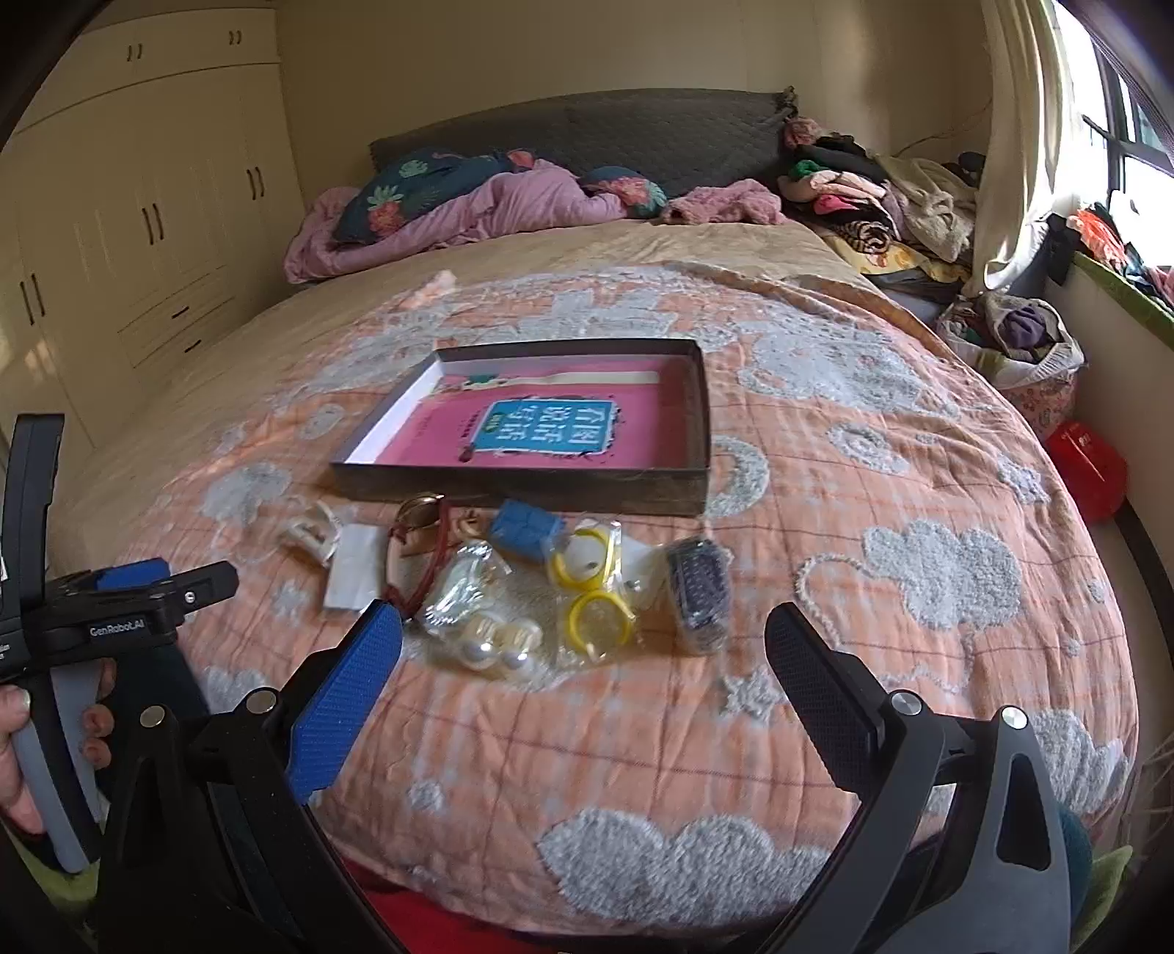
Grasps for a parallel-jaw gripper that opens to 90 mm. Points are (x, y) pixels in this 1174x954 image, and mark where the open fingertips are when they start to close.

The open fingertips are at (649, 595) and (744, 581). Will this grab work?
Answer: Yes

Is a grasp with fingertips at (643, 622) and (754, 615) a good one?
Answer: Yes

